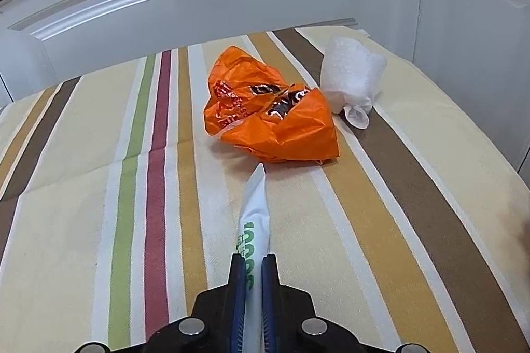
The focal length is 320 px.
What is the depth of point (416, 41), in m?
0.605
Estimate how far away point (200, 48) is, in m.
0.359
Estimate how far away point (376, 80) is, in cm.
21.2
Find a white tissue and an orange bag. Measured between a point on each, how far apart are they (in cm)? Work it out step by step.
White tissue: at (350, 70), depth: about 20.4 cm
Orange bag: at (281, 121), depth: about 17.4 cm
Difference in the image plane: about 6.8 cm
Depth difference = 20.4 - 17.4 = 3.0 cm
Distance = sqrt(difference in the image plane^2 + depth difference^2) = sqrt(6.8^2 + 3.0^2) = 7.4 cm
